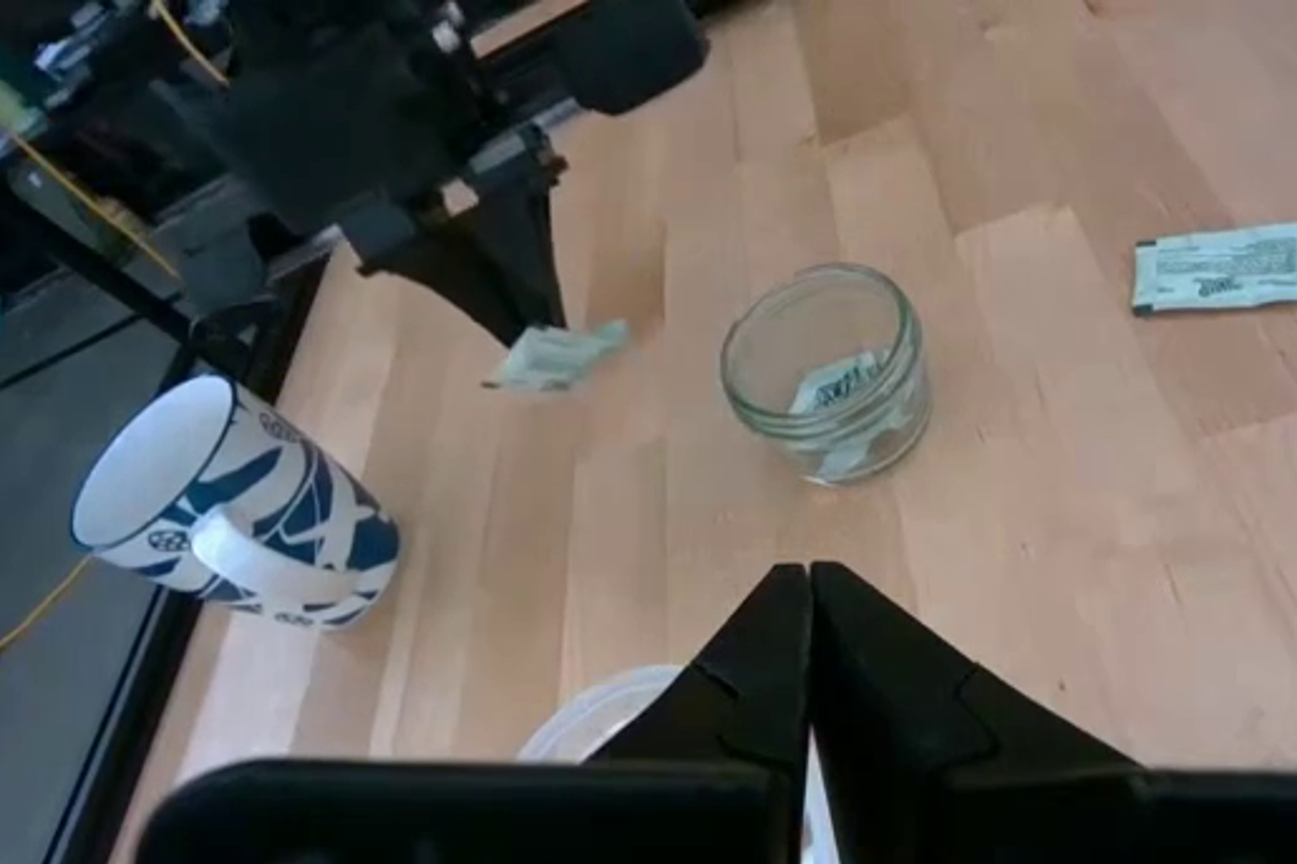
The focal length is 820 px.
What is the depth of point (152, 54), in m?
1.818
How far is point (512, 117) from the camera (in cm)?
26.6
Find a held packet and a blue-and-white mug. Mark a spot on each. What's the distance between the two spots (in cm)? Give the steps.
Held packet: at (555, 356), depth ≈ 29.9 cm
Blue-and-white mug: at (243, 507), depth ≈ 31.4 cm
Offset in the image plane ≈ 13.7 cm
Depth offset = 31.4 - 29.9 = 1.5 cm
Distance = sqrt(offset in the image plane^2 + depth offset^2) = sqrt(13.7^2 + 1.5^2) = 13.8 cm
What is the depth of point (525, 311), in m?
0.293
